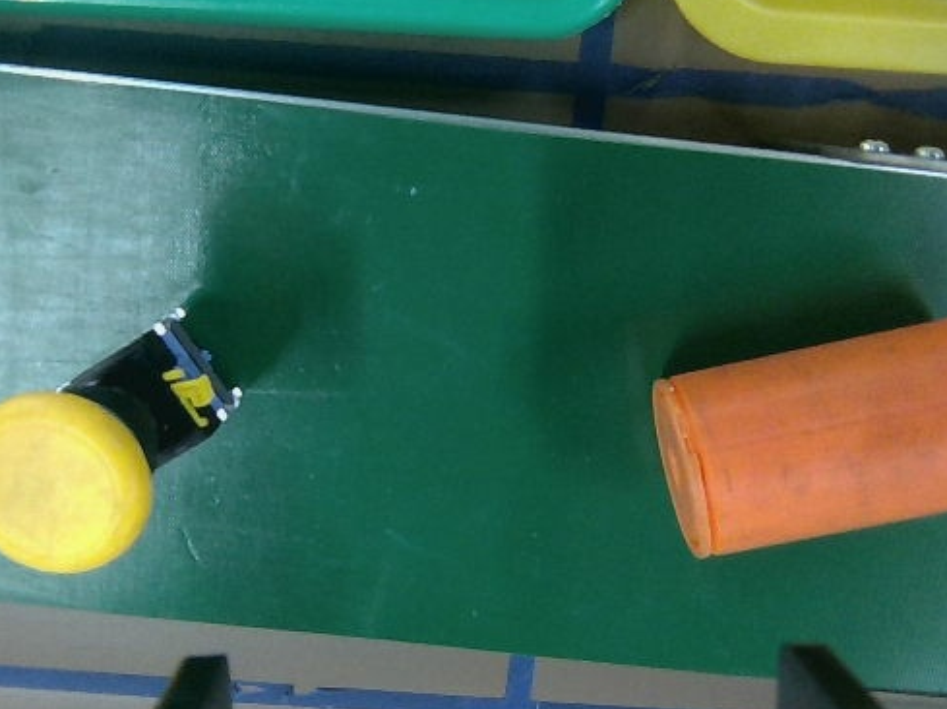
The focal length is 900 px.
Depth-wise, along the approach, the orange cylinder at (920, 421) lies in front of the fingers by 2 inches.
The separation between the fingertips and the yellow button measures 4 inches.
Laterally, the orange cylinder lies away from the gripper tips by 4 inches to the right.
